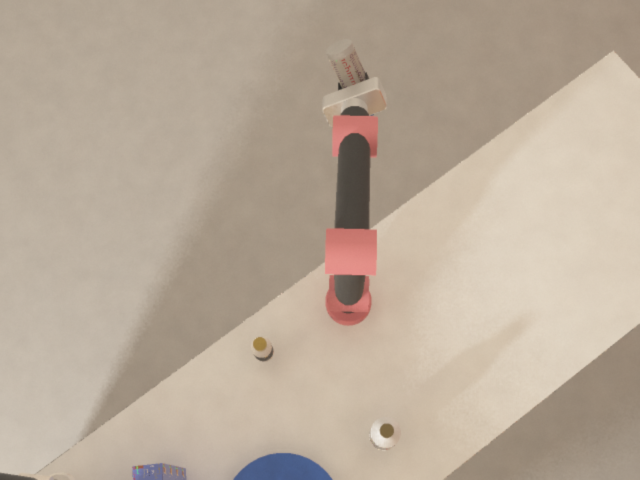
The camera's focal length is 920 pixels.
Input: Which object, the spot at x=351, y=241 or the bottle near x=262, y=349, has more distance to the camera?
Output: The bottle near x=262, y=349.
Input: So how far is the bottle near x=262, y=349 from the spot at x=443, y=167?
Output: 119 cm.
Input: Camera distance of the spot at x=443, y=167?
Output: 296 cm.
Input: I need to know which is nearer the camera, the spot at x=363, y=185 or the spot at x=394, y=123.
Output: The spot at x=363, y=185.
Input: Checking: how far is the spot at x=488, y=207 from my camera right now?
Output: 220 cm.
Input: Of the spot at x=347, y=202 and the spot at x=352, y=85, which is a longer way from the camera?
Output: The spot at x=352, y=85.
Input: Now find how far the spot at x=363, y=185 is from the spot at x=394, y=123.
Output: 136 cm.
